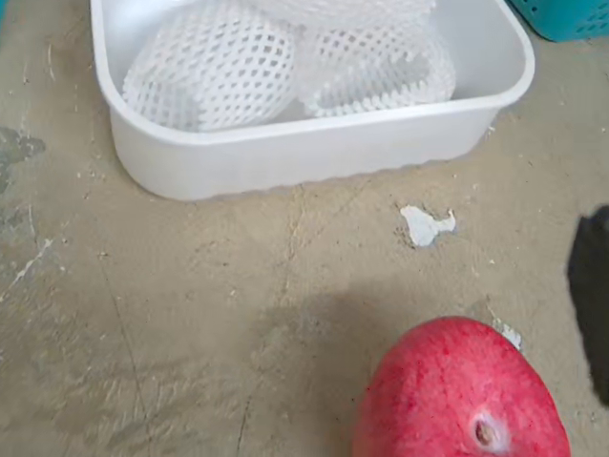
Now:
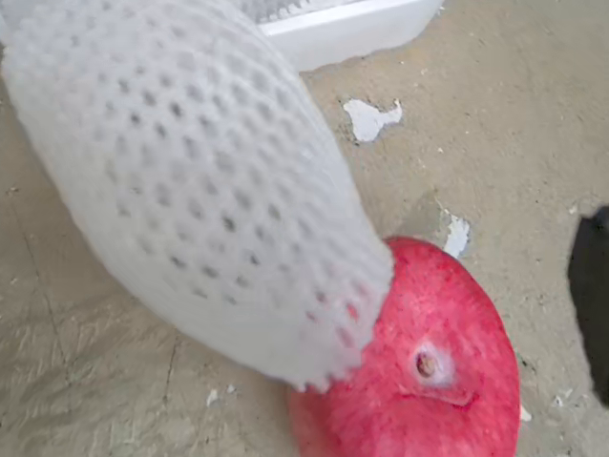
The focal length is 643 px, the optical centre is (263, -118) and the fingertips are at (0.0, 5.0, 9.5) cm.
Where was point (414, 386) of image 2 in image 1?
[474, 448]
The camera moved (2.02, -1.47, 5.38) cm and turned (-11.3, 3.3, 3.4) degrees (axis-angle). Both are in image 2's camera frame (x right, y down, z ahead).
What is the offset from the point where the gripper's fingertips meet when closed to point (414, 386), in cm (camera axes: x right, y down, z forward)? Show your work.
Match in image 1: (474, 448)
Lens distortion: small
Without the rotation = (474, 448) rotated by (11.3, -3.3, -3.4) degrees = (434, 237)
Disparity in y = 237 - 386 = -149 px
Pixels from centre = 237 - (-118) = 355 px
Depth = (focal length * move down - pixels from centre * move ahead) / disparity = (643 * (-1.47) - 355 * 5.38) / (-149) = (-945.21 - 1909.9) / (-149) = -2855.11 / (-149) = 19.2 cm
Right of the camera: about 4.5 cm
Down from the camera: about 14.1 cm
Offset = (right, down, depth) - fingertips = (4.5, 14.1, 19.2) - (0.0, 5.0, 9.5) = (4.5, 9.1, 9.7) cm
Between the fingers? no
